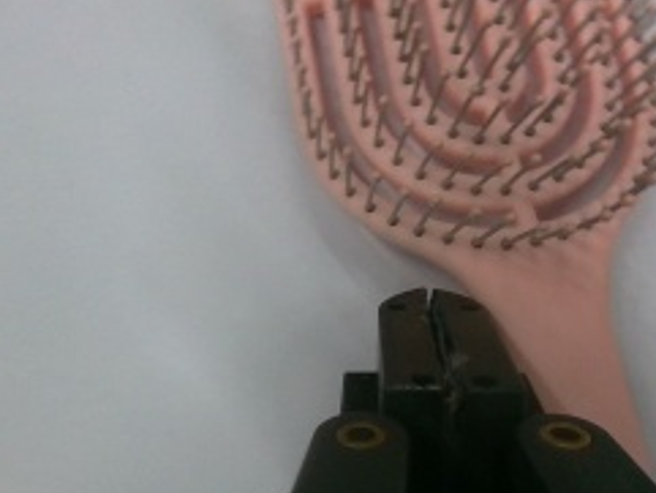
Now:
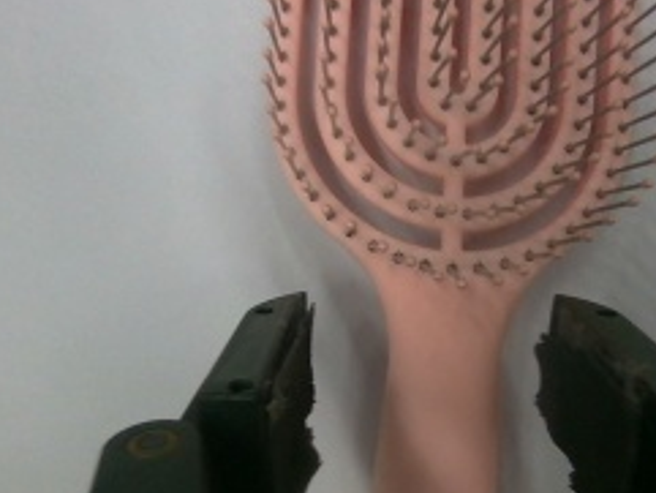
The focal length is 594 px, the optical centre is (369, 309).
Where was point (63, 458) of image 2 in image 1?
out of view
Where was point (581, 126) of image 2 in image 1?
[611, 85]
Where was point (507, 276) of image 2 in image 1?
[593, 235]
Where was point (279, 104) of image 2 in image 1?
[311, 133]
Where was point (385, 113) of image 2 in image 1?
[421, 112]
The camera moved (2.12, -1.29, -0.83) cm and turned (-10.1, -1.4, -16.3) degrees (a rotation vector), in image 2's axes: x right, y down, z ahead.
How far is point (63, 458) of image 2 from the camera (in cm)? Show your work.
Same point in image 1: out of view, so can't triangulate
Depth by eye ≈ 12.9 cm
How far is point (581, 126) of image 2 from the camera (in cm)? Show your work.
Same point in image 1: (611, 85)
Lens distortion: small
Corrected for the turn = (611, 85) rotated by (10.1, 1.4, 16.3) degrees = (721, 43)
Parallax in x = 721 − 581 = 140 px
Pixels from centre = 721 − 369 = 352 px
Depth = (focal length × move right − pixels from centre × move ahead) / parallax = (594 × 2.12 − 352 × (-0.83)) / 140 = (1259.28 − (-292.16)) / 140 = 1551.44 / 140 = 11.1 cm
